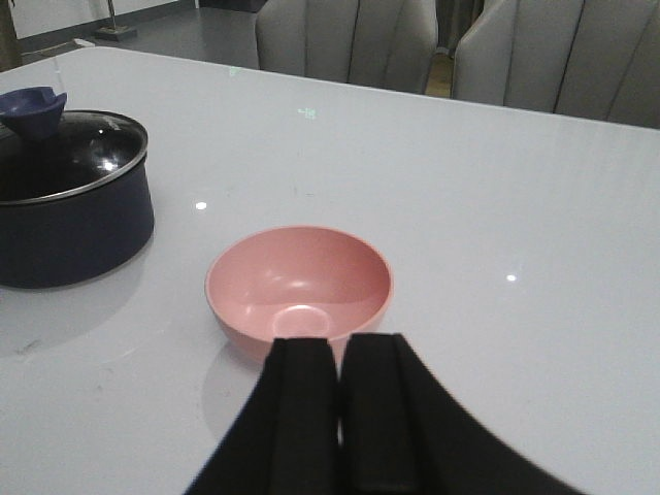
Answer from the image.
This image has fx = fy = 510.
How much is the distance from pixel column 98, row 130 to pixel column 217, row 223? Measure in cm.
My estimate is 14.0 cm.
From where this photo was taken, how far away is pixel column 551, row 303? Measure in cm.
Looks like 43.7 cm.
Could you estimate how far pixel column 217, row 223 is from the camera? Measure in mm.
Estimated at 527 mm.
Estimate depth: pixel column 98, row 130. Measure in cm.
47.7 cm or so.
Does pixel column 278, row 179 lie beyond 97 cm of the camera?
No
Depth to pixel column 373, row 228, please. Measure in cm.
The camera is 52.6 cm from pixel column 373, row 228.
